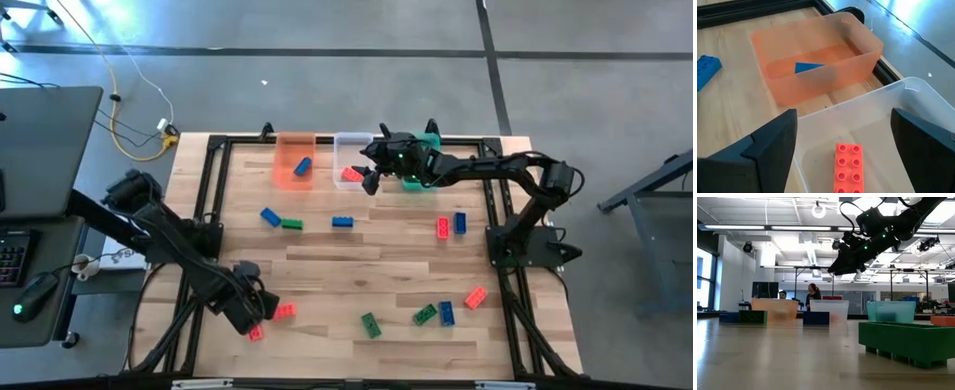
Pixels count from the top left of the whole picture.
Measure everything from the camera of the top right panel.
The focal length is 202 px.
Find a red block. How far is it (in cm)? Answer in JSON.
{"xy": [846, 163], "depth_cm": 22.7}
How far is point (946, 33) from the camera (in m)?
2.048
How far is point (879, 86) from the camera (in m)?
0.334
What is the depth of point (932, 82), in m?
1.554
